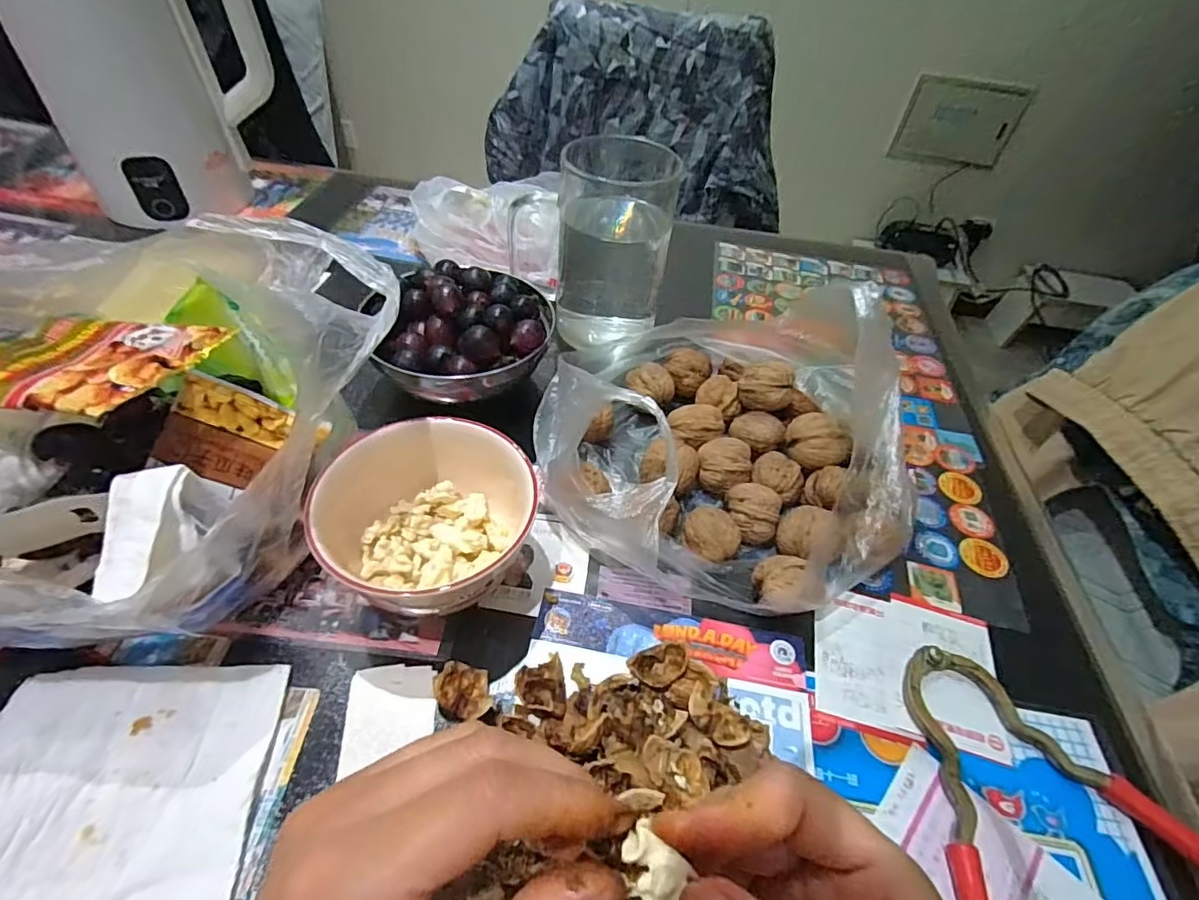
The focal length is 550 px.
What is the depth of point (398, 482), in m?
0.28
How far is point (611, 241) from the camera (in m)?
0.41
